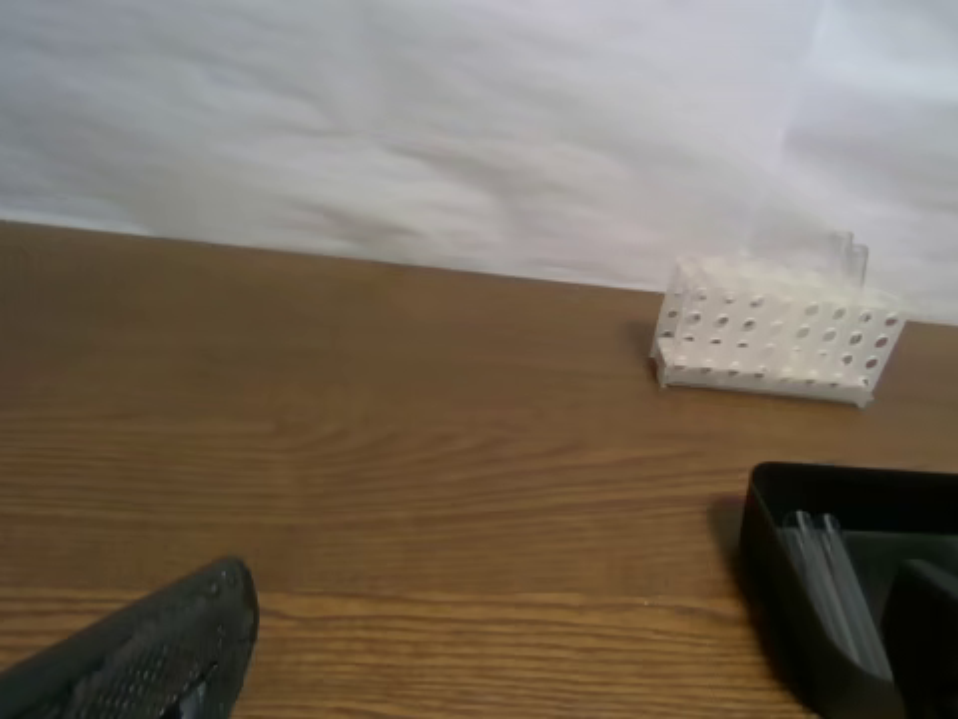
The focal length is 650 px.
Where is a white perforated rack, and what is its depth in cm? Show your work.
Position in the image: (775, 330)
Edges: (665, 301), (901, 327)
Apparent size = √((901 - 665)² + (327 - 301)²) = 237 px
Actual size ≈ 18.6 cm
Depth = focal length · actual size / apparent size = 650 · 18.6 / 237 = 51.0 cm
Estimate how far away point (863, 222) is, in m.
0.656
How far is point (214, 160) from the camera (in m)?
0.561
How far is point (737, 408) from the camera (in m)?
0.498
